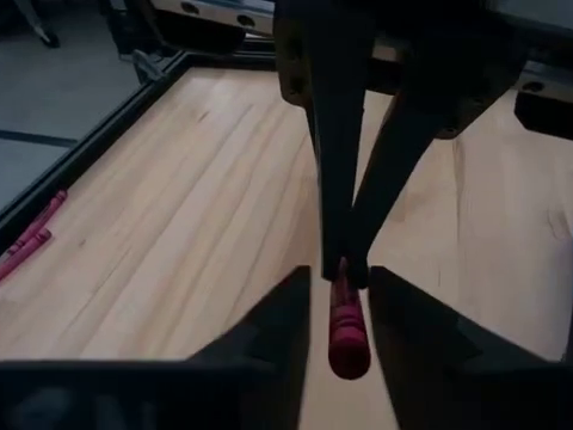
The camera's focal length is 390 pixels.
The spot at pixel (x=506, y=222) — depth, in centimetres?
about 32.4cm
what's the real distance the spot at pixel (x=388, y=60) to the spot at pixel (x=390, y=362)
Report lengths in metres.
about 0.099m
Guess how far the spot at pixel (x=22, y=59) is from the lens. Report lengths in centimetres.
about 293.4cm
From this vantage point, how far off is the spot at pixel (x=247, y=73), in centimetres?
about 57.0cm
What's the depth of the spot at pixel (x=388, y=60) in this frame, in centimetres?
about 13.2cm
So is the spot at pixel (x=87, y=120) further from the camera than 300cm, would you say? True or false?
false
